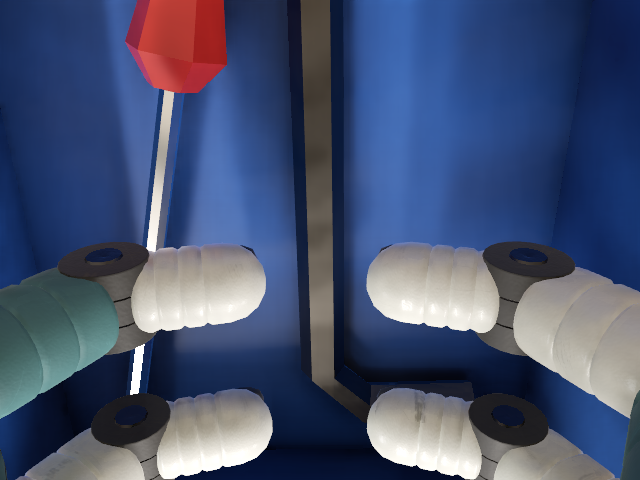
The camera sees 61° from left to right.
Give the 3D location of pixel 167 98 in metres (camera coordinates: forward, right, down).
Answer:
(0.130, -0.036, -0.034)

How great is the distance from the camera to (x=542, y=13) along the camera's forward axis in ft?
0.451

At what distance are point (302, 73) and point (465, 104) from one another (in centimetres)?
4.6

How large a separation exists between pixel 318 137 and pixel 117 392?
110 millimetres

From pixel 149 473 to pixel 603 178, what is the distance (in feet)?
0.401

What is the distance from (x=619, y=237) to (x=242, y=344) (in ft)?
0.362

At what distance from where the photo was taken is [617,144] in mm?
125

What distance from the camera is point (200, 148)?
150 millimetres

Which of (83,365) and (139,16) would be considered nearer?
(83,365)

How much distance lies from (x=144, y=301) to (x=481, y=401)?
0.243 feet

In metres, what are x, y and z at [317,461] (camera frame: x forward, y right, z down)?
(0.184, -0.001, 0.075)

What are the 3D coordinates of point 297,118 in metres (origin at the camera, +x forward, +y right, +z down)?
(0.137, -0.006, -0.031)

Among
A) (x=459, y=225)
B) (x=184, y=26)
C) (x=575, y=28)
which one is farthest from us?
(x=459, y=225)

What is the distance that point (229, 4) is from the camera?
13.6 cm

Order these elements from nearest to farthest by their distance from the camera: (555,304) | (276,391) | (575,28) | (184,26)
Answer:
(555,304)
(184,26)
(575,28)
(276,391)

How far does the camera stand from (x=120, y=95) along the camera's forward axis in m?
0.144

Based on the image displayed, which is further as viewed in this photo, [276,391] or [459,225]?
[276,391]

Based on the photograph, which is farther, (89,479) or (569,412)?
(569,412)

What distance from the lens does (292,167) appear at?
152mm

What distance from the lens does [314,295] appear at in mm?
153

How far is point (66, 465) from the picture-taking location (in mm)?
102

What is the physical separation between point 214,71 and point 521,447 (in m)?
0.105

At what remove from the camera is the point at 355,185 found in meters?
0.154
